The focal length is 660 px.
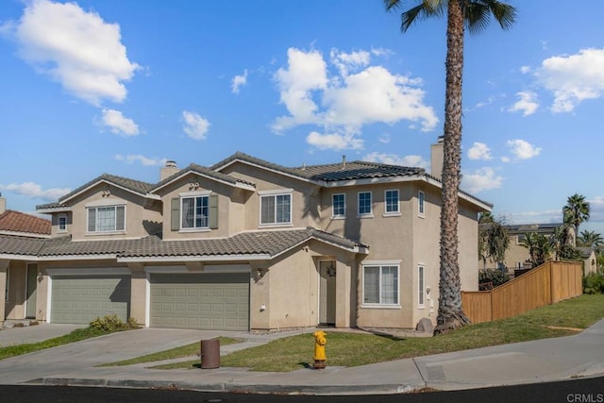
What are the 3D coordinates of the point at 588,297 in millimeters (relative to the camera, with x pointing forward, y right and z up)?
(29312, 12744, -4283)

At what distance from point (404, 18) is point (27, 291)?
20.8 meters

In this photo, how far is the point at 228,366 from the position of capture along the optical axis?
16.0 m

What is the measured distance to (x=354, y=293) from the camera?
2530 centimetres

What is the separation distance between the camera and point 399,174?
967 inches

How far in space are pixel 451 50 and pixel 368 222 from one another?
8.00 metres

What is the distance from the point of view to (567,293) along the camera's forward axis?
1150 inches

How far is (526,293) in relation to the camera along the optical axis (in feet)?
85.5

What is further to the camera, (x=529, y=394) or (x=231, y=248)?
(x=231, y=248)

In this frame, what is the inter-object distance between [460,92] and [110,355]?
43.5 feet

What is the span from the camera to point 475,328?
17688 millimetres

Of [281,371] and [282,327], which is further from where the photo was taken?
[282,327]

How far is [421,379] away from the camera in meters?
12.1

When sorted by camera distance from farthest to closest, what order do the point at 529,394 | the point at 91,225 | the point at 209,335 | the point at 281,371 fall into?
the point at 91,225 > the point at 209,335 > the point at 281,371 > the point at 529,394

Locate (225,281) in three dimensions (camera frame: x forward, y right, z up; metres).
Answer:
(24.69, -2.88, -3.01)

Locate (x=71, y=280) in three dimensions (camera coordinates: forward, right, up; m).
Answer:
(28.77, -10.08, -3.46)

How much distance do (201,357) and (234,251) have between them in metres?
7.98

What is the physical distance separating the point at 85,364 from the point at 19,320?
12.2 meters

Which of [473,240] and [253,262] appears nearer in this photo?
[253,262]

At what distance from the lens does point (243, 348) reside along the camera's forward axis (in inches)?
779

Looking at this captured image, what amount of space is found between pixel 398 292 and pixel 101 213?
14051 millimetres

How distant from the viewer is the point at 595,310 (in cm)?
2261

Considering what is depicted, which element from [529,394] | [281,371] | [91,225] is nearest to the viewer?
[529,394]
